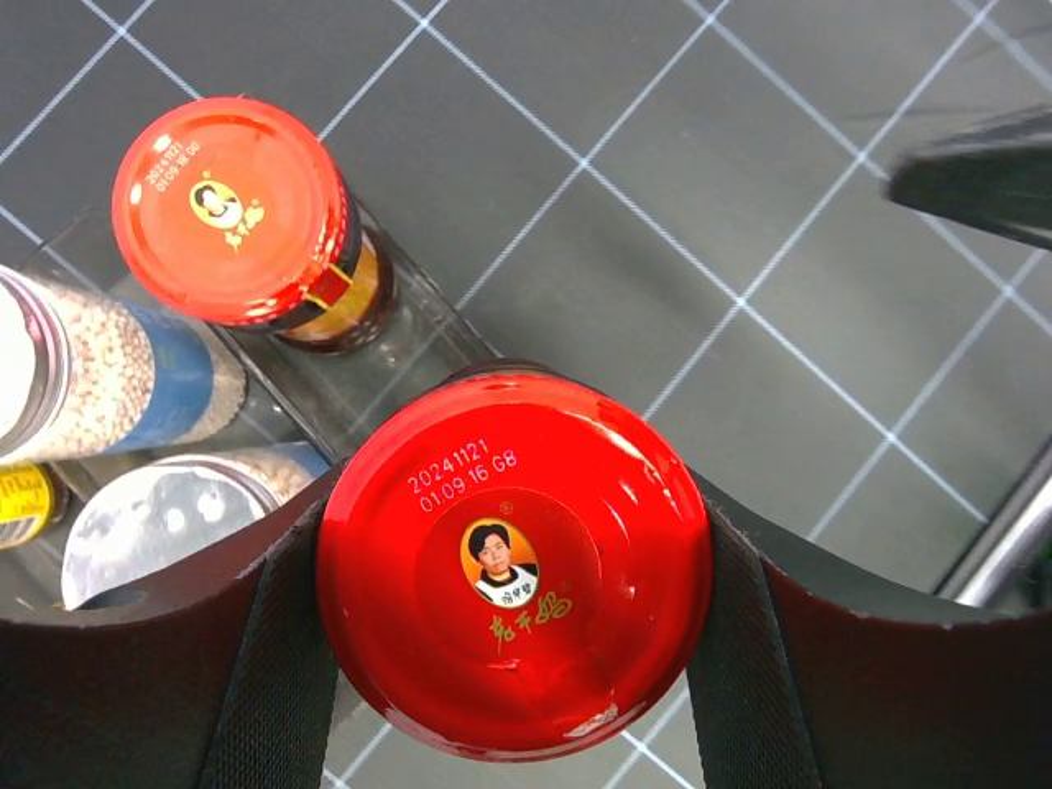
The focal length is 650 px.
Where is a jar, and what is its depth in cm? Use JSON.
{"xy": [235, 209], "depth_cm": 18.4}
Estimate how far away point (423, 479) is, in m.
0.102
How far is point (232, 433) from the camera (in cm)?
31.6
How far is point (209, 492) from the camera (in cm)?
17.0
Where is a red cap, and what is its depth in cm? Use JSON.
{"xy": [516, 551], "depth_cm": 10.4}
